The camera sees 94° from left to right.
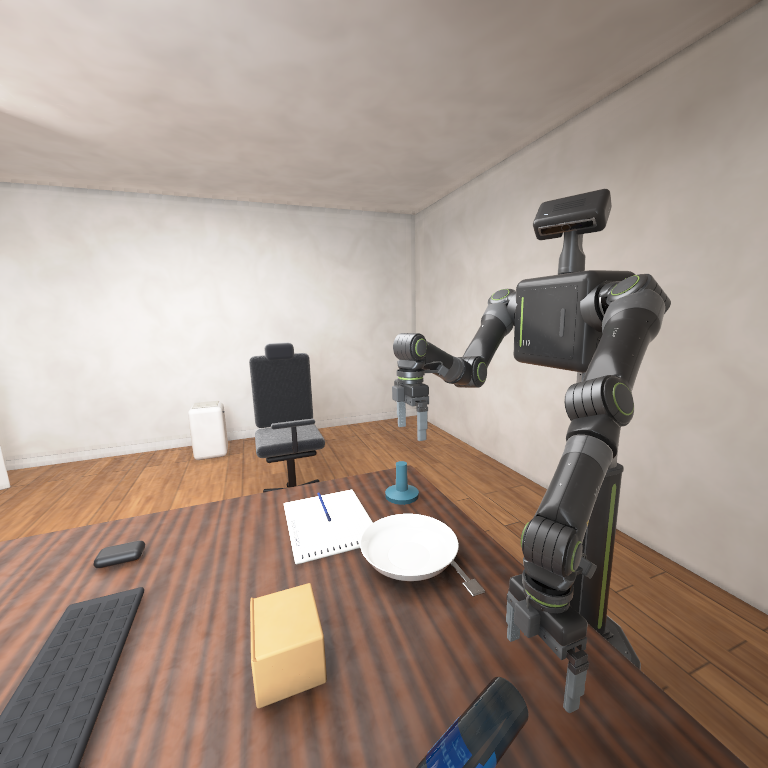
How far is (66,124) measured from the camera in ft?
7.57

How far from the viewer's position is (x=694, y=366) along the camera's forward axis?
1858mm

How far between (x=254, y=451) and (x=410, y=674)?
3.57 meters

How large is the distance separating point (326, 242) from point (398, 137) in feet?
6.16

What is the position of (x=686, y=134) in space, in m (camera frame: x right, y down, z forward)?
(1.531, -1.263, 1.798)

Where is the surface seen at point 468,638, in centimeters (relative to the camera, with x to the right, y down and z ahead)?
(17.0, 51.2, 71.5)

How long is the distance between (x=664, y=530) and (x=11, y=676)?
2.74 metres

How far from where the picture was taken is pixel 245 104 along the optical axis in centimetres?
214.3

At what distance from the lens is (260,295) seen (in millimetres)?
4127

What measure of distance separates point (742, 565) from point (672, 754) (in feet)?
6.06

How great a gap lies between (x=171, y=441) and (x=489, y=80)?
433.5cm

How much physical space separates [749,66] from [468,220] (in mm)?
2151

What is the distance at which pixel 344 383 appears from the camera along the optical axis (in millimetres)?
4669

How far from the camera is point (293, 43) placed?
5.495 feet

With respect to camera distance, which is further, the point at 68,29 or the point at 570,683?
the point at 68,29

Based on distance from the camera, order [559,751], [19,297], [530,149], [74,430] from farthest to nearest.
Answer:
1. [74,430]
2. [19,297]
3. [530,149]
4. [559,751]

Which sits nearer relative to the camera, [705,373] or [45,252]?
[705,373]

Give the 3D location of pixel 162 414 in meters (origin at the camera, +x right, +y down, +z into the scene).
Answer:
(-2.480, 0.341, 3.976)

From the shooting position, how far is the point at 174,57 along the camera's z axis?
174.4 cm

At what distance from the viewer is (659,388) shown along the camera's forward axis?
6.653 ft

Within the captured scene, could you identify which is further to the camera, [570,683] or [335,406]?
[335,406]

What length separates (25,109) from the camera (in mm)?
2135

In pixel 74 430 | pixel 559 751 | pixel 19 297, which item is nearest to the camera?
pixel 559 751
